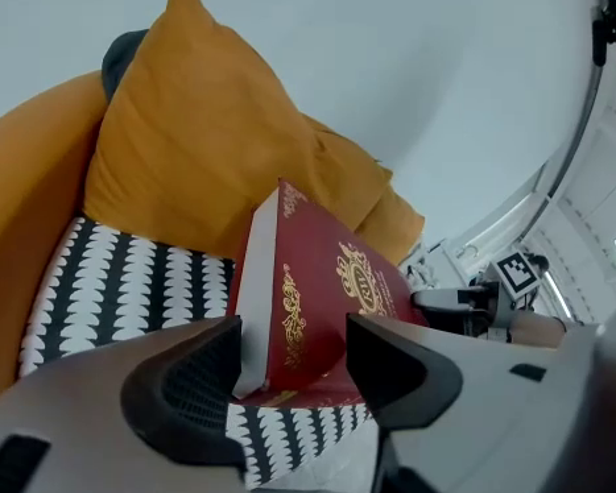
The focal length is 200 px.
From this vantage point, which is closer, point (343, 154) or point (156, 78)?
point (156, 78)

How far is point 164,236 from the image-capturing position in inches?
11.23

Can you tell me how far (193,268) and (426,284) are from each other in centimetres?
108.3

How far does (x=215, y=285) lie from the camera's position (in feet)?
1.131

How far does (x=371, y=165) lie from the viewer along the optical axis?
0.384 meters

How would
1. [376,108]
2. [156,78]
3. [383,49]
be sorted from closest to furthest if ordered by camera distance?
[156,78] < [383,49] < [376,108]

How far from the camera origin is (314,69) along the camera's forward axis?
326mm

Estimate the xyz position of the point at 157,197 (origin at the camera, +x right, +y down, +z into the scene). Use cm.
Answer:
(-20.3, -6.3, 22.1)

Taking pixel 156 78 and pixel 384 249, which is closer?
pixel 156 78

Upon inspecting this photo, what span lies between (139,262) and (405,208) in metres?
0.743

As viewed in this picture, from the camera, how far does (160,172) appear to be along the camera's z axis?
19.7 cm

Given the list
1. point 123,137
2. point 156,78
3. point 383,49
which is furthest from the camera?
point 383,49

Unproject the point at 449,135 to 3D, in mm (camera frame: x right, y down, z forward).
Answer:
(526, -389, 580)

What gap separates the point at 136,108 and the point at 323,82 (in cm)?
38.0

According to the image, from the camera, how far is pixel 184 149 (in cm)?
19.0

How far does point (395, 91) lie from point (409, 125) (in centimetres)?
13.5

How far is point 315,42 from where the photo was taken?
0.916ft

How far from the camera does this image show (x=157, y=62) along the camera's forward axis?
12.4cm

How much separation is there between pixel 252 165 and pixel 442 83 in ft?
2.031

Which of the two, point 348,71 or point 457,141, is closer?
point 348,71

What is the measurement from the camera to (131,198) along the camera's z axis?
21.2 centimetres

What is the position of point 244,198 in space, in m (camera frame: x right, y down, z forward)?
(-0.087, -0.066, 0.260)

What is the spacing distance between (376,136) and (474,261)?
1.955m
